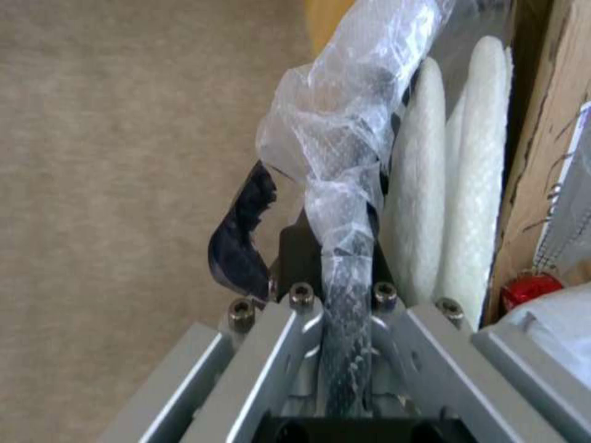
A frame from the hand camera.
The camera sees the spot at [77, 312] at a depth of thirty-seven centimetres.
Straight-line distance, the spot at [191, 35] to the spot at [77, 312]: thirty-eight centimetres.
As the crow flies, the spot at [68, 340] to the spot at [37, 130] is twenty-three centimetres.
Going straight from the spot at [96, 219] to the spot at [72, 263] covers five centimetres.
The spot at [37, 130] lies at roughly forty-one centimetres from the camera.
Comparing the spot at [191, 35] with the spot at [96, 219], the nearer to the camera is the spot at [96, 219].
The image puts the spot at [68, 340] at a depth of thirty-six centimetres.
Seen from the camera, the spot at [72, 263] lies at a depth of thirty-eight centimetres.
